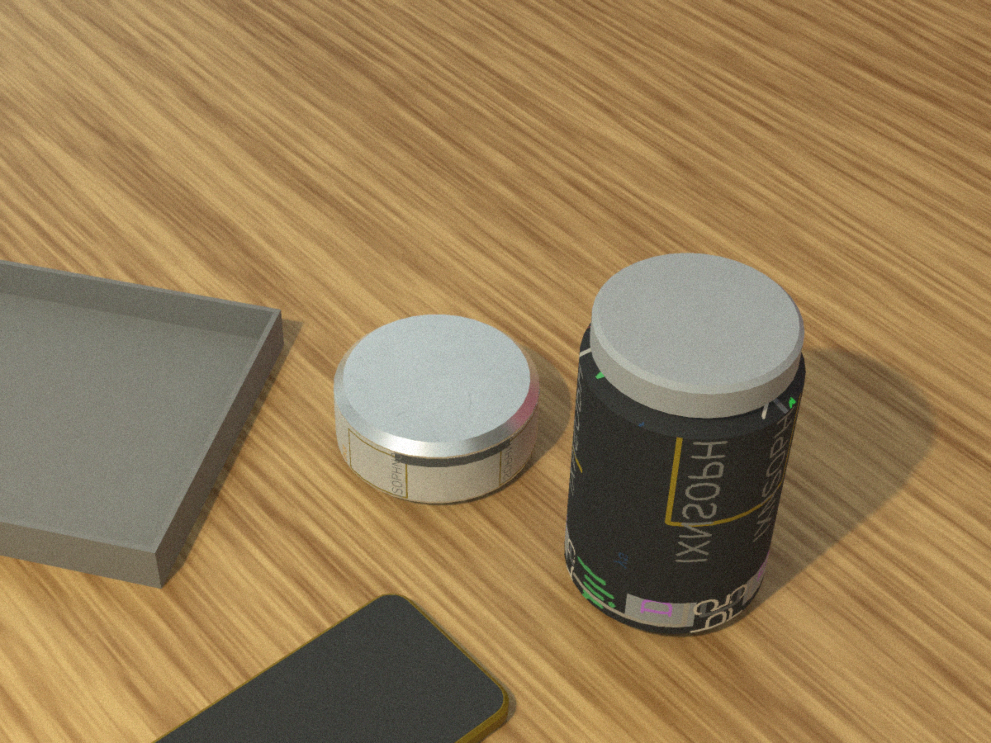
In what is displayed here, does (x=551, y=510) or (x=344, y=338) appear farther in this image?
(x=344, y=338)

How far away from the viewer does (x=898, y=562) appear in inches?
25.43

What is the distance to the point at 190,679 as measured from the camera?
59.7cm

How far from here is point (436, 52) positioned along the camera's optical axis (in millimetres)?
912

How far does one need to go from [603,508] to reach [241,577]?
15.0 cm

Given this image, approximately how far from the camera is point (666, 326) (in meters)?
0.550

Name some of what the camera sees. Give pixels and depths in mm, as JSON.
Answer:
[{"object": "can", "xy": [436, 408], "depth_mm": 654}]

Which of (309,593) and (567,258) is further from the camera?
(567,258)

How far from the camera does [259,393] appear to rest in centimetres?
70.8

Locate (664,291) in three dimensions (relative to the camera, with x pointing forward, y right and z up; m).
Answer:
(0.563, 0.059, 0.028)

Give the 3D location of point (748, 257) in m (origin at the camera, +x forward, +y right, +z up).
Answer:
(0.785, 0.122, 0.055)

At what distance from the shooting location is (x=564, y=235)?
794 millimetres

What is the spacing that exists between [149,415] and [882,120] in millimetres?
428

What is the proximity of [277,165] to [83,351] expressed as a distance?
163mm

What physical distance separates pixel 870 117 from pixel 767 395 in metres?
0.383

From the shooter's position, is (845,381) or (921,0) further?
(921,0)

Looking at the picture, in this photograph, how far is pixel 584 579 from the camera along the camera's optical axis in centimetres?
61.6

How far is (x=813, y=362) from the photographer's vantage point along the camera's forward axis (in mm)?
731
